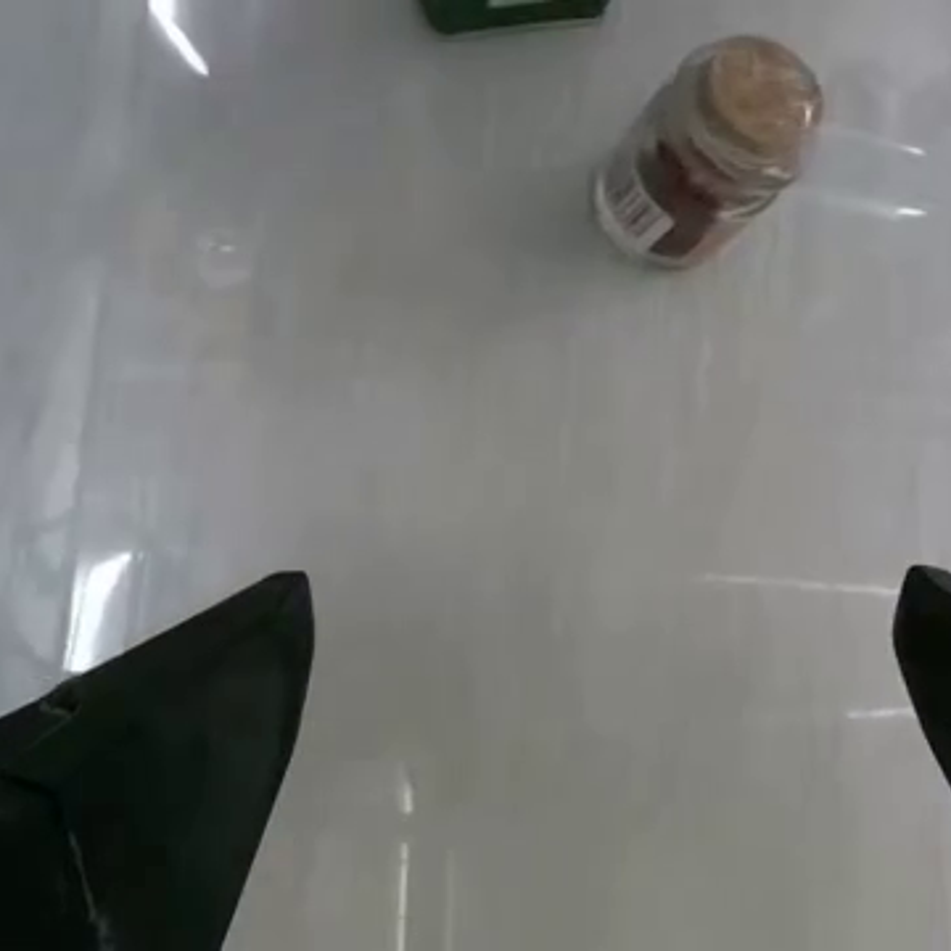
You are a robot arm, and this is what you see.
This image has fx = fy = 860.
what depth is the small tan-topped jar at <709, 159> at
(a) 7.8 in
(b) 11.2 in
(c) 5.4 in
a
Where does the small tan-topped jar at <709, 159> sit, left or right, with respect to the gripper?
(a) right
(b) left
a
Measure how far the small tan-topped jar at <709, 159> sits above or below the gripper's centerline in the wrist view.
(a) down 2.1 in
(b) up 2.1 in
b
